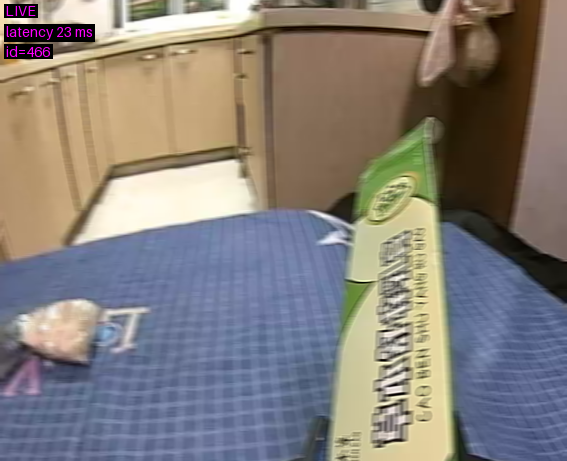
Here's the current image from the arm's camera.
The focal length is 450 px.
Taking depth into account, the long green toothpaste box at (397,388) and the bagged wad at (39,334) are 322 mm apart.
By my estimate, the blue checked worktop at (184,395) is 276 mm from the camera.
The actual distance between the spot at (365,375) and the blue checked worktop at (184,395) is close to 206 mm.
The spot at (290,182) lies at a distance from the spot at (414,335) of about 1117 mm.
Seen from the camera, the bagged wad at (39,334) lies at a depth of 317 mm.
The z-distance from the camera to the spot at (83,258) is 473 mm.
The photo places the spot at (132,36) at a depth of 2488 mm.
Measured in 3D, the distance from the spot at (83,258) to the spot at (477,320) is 431 mm.
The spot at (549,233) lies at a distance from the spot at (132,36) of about 2527 mm.
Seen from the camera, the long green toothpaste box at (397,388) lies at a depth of 95 mm.
